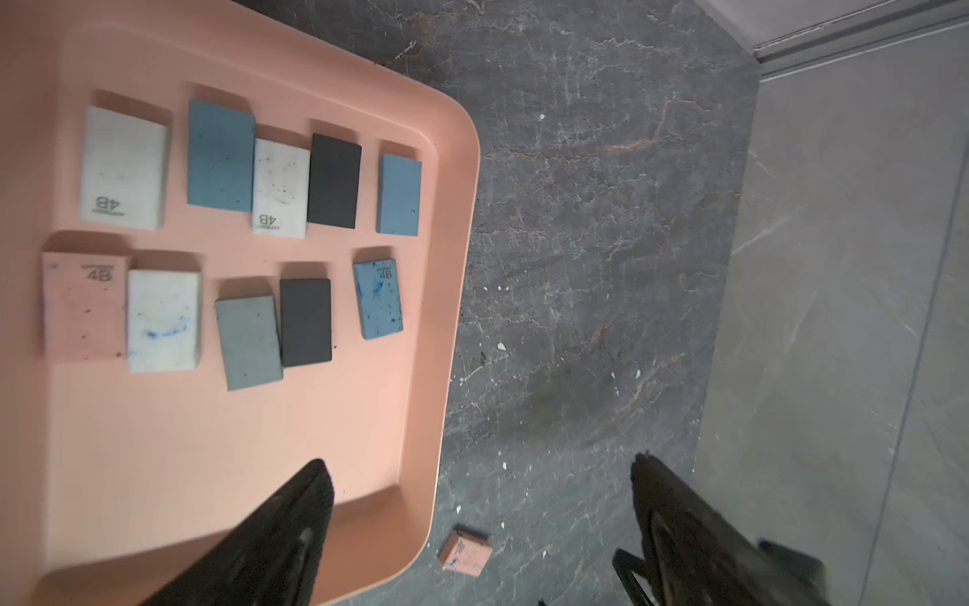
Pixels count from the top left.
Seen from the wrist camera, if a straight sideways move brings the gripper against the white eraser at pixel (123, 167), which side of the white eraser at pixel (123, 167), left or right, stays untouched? left
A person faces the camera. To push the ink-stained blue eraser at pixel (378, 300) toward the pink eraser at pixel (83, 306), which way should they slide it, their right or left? right
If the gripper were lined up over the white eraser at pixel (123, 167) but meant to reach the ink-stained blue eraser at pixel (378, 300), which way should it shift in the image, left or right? right
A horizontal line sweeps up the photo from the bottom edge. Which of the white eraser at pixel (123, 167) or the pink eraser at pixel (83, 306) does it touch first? the pink eraser
